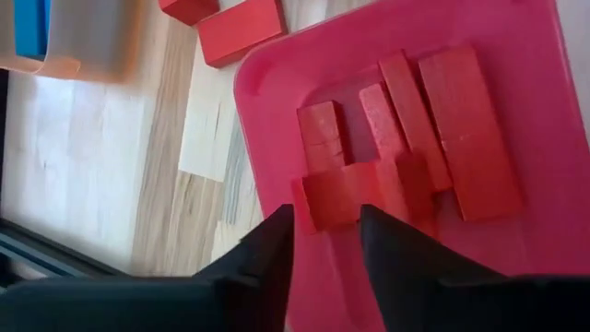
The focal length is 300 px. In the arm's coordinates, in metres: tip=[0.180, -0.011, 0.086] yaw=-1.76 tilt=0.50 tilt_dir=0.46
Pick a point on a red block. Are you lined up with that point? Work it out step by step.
Red block: at (340, 193)
Where the gripper would land: (344, 210)
Error right in the picture ≈ -0.002 m
Error up in the picture ≈ 0.009 m
Picture right, in the arm's axes = (cos(yaw), sin(yaw)) = (cos(-1.76), sin(-1.76)) = (-0.188, -0.982)
Picture up, in the arm's axes = (-sin(yaw), cos(yaw)) = (0.982, -0.188)
Move = error right × picture right + error up × picture up = -0.002 × (-0.188, -0.982) + 0.009 × (0.982, -0.188) = (0.009, 0.000) m
New position = tip + move = (0.180, -0.011) + (0.009, 0.000) = (0.189, -0.011) m
Length of the move = √(0.009² + 0.000²) = 0.009 m
Lined up (within 0.02 m)? 0.009 < 0.02, so yes
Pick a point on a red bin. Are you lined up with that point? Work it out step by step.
Red bin: at (530, 55)
Where the gripper would land: (344, 210)
Error right in the picture ≈ 0.093 m
Error up in the picture ≈ 0.080 m
Picture right, in the arm's axes = (cos(yaw), sin(yaw)) = (cos(-1.76), sin(-1.76)) = (-0.188, -0.982)
Picture up, in the arm's axes = (-sin(yaw), cos(yaw)) = (0.982, -0.188)
Move = error right × picture right + error up × picture up = 0.093 × (-0.188, -0.982) + 0.080 × (0.982, -0.188) = (0.061, -0.106) m
New position = tip + move = (0.180, -0.011) + (0.061, -0.106) = (0.241, -0.117) m
Length of the move = √(0.061² + (-0.106)²) = 0.122 m
Lined up (within 0.02 m)? 0.122 ≥ 0.02, so no
